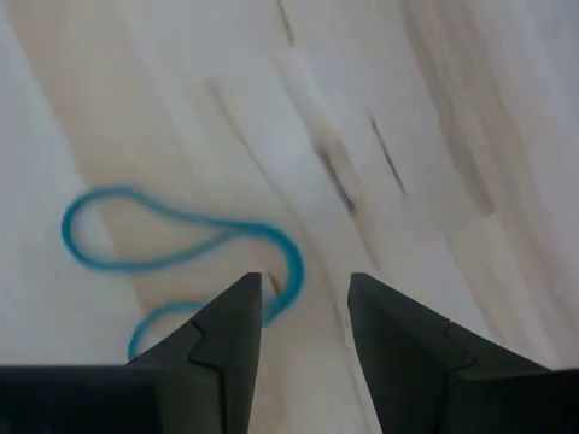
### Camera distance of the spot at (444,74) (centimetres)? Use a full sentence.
From where the picture was taken, the spot at (444,74) is about 14.8cm away.

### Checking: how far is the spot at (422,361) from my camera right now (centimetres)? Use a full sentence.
The spot at (422,361) is at a depth of 6.7cm.

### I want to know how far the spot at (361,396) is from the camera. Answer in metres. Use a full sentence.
Measured from the camera, the spot at (361,396) is 0.141m away.

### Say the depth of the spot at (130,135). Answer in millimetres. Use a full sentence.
The spot at (130,135) is at a depth of 132mm.

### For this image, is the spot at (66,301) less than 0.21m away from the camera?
Yes.

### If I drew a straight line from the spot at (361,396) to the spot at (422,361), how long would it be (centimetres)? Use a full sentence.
The direct distance between the spot at (361,396) and the spot at (422,361) works out to 8.4cm.

